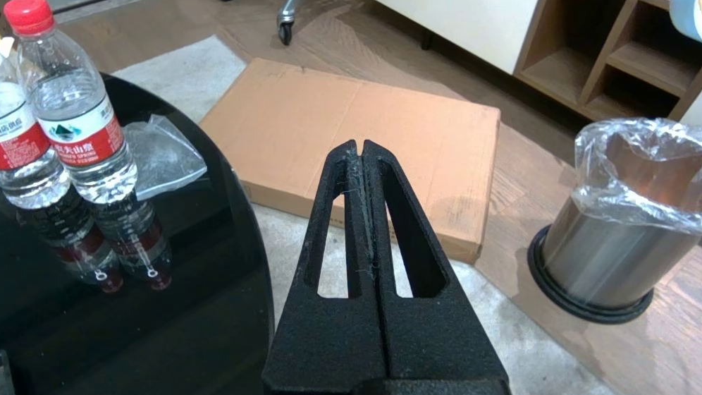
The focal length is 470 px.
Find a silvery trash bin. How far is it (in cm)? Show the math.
Position in the image: (672, 176)
Edge pixels: (632, 318), (661, 119)
Span in pixels = sqrt((661 - 632)^2 + (318 - 119)^2) = 201 px
Actual span: about 36.7 cm
Depth = focal length * actual span / span in pixels = 470 * 36.7 / 201 = 85.8 cm
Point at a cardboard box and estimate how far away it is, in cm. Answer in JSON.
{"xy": [290, 111], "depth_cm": 120.8}
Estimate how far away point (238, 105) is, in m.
1.22
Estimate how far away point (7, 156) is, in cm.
42.5
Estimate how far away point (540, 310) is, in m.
0.90
